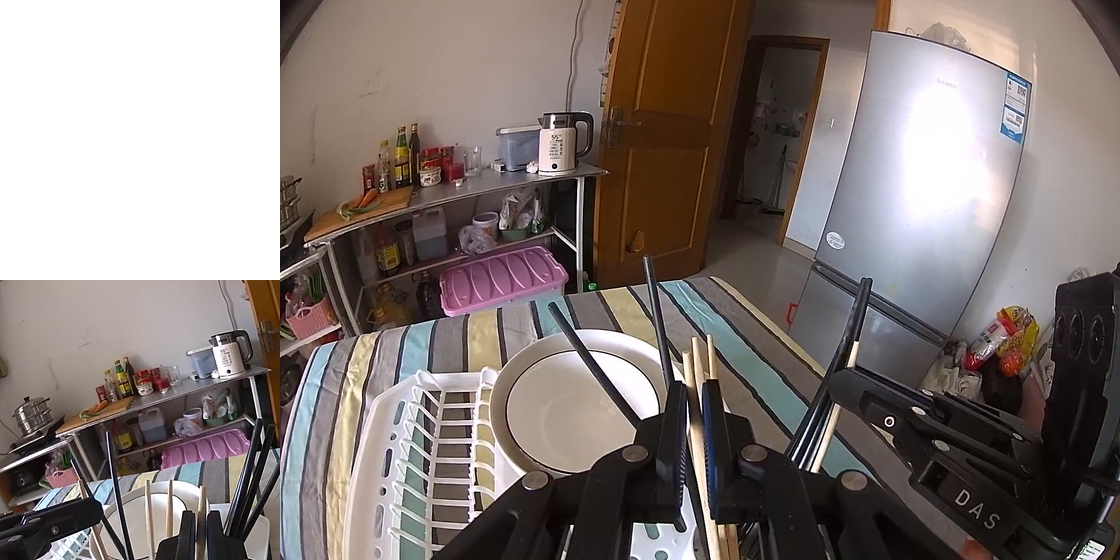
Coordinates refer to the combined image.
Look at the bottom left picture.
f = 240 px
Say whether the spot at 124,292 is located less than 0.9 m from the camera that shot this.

No.

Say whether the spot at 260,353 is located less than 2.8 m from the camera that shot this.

Yes.

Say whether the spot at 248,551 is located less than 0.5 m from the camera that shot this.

Yes.

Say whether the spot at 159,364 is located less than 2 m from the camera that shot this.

Yes.

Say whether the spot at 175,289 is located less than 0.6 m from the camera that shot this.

No.

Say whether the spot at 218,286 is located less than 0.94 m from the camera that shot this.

No.

